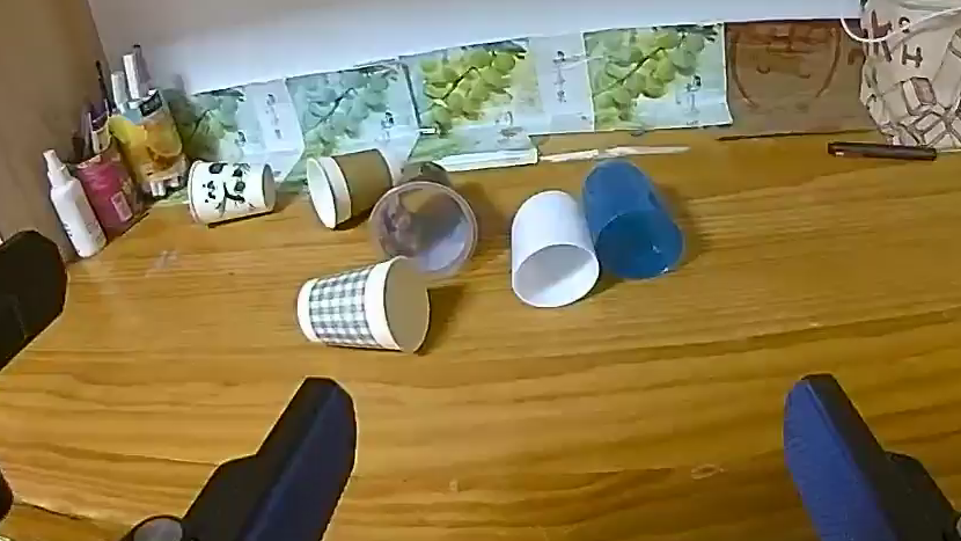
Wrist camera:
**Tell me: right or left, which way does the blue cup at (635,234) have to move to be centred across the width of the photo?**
left

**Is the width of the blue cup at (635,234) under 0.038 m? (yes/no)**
No.

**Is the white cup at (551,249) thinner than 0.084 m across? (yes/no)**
Yes.

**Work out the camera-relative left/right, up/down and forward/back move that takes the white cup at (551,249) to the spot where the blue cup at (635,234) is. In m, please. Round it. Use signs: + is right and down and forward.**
0.06, -0.01, 0.02

